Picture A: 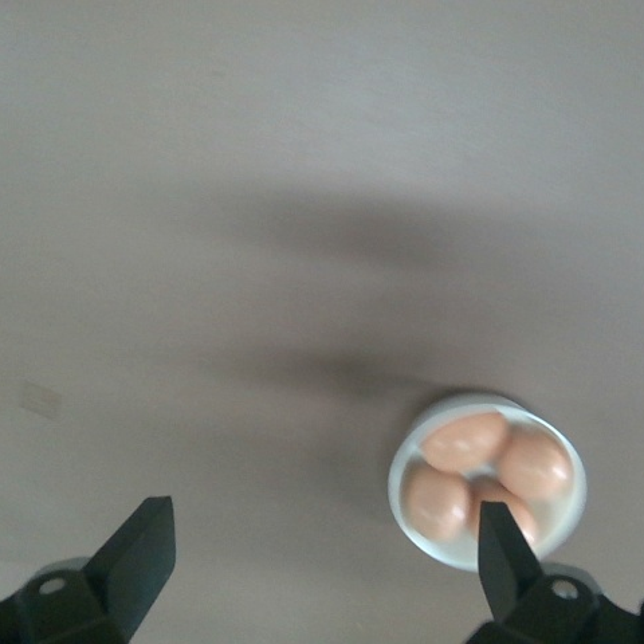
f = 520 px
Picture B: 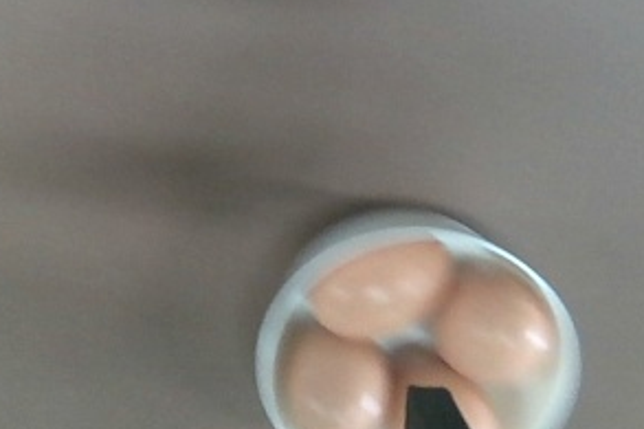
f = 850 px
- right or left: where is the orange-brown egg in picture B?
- right
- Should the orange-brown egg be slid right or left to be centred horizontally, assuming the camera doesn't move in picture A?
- left
